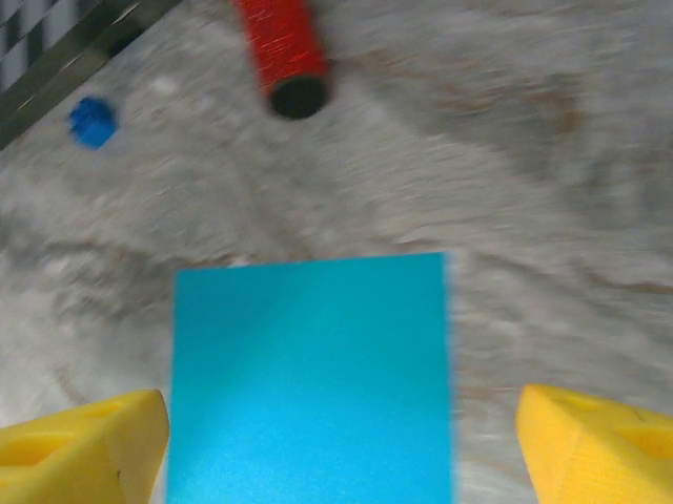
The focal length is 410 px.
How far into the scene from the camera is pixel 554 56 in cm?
18.8

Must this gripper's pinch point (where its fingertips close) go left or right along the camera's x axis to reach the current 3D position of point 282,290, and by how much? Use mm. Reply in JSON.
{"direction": "left", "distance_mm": 34}

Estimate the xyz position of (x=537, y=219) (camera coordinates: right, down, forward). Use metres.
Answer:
(0.090, -0.015, 0.183)

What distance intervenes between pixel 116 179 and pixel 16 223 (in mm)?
174

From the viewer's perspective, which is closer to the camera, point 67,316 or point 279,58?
point 279,58

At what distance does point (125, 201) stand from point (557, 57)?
319 millimetres

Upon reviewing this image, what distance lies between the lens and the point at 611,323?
0.165 m

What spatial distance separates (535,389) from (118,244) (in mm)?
336

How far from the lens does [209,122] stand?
0.981 ft

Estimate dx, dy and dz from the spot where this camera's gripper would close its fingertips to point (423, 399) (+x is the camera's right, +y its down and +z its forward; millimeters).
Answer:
(40, 36, 104)

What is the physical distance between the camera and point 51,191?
402 millimetres

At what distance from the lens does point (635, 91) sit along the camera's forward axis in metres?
0.170

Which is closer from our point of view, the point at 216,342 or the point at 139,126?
the point at 216,342

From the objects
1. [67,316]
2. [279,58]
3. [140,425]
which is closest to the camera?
[140,425]

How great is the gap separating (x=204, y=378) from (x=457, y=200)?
19.5cm

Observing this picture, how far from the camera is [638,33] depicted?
173mm

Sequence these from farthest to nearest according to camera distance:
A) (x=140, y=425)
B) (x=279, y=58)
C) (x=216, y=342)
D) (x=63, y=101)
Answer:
(x=63, y=101), (x=216, y=342), (x=279, y=58), (x=140, y=425)

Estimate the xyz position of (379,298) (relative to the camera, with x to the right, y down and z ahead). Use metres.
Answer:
(0.022, 0.024, 0.216)

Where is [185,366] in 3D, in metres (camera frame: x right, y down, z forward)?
(-0.104, 0.078, 0.280)

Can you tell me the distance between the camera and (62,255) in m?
0.377

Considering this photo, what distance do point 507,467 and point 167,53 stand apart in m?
0.371

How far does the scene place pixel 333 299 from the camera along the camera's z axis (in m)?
0.229

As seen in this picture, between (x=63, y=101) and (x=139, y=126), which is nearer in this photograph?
(x=139, y=126)

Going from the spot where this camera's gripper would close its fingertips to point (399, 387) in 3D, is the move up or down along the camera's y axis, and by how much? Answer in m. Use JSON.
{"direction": "down", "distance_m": 0.032}

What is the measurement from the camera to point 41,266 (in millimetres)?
393

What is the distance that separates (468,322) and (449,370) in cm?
2.4

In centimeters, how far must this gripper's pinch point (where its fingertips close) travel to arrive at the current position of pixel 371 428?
12.9
